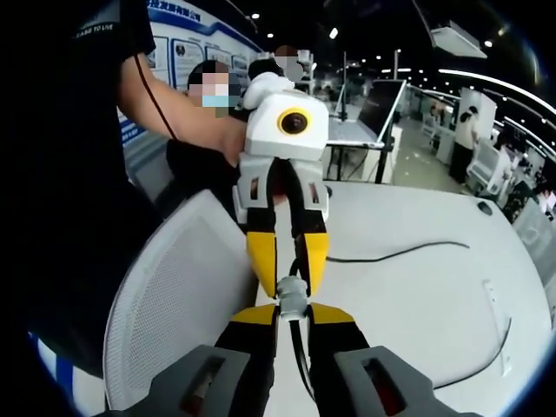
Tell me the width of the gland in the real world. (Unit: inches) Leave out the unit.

0.7

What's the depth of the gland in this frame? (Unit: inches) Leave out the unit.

4.4

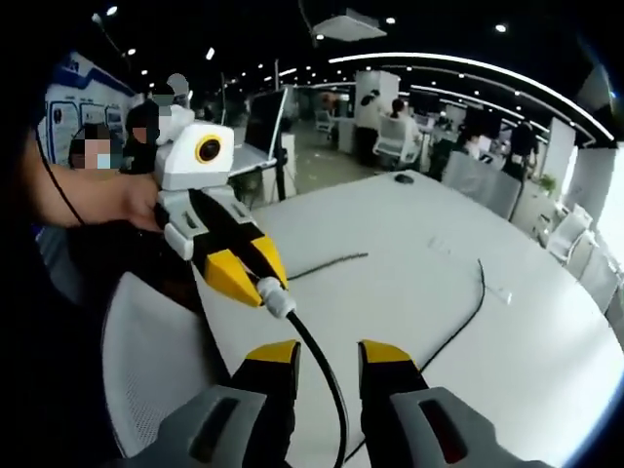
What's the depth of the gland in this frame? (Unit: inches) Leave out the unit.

5.5

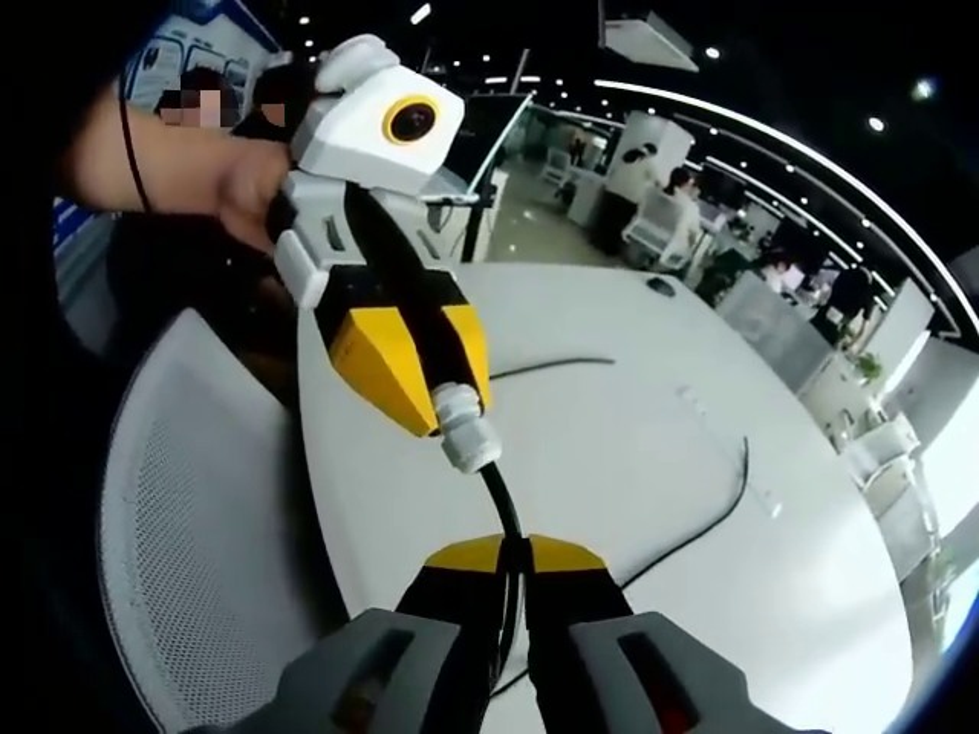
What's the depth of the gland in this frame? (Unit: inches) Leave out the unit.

4.3

